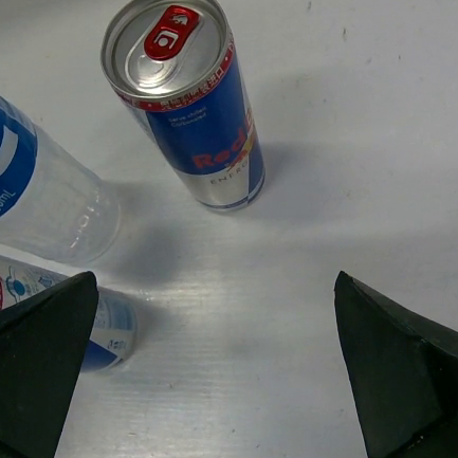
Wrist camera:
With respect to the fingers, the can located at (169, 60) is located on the left.
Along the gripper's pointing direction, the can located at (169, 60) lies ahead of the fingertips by seventy millimetres.
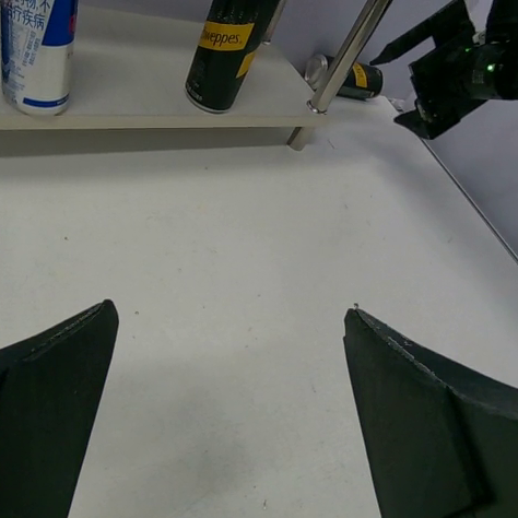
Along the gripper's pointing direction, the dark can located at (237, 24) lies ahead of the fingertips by three hundred thirty-four millimetres.
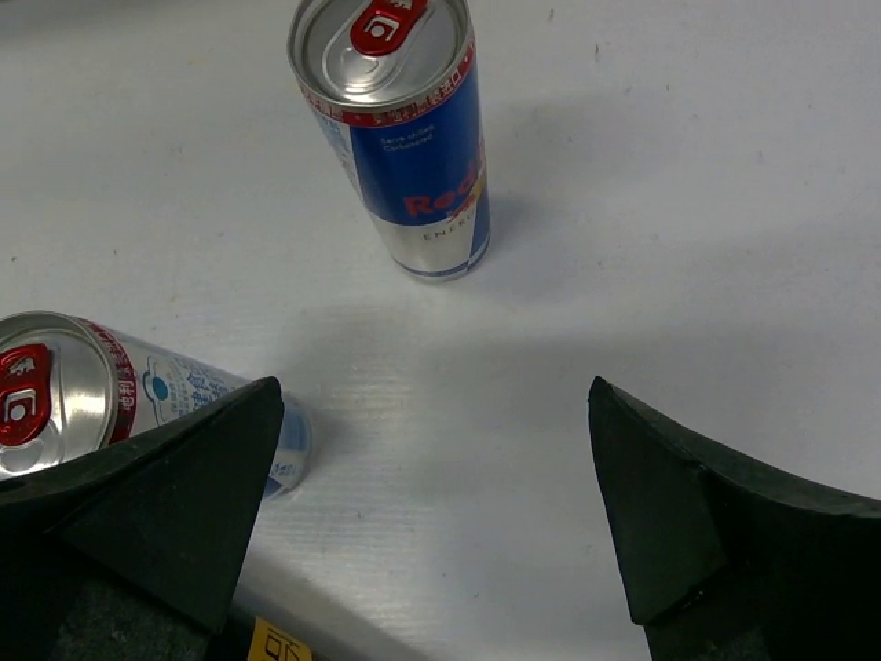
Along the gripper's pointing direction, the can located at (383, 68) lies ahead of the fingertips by sixty-seven millimetres.
